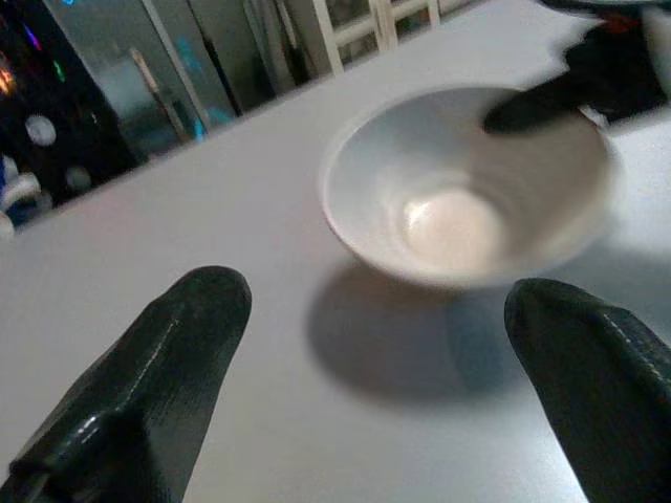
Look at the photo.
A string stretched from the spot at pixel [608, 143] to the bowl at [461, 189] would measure 0.096m.
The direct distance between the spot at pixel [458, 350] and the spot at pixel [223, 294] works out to 0.171m.
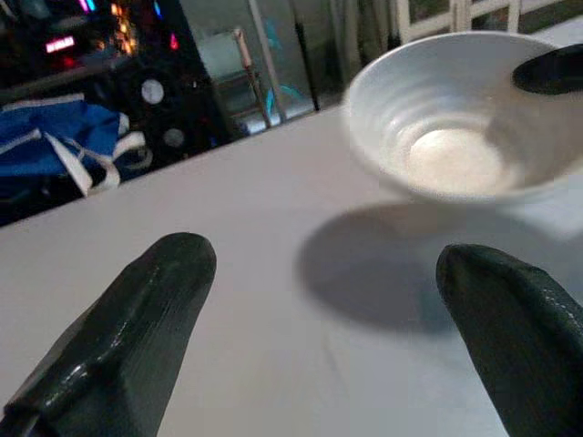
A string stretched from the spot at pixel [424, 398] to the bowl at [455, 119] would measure 0.220m.
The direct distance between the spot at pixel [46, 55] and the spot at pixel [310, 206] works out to 0.953m.
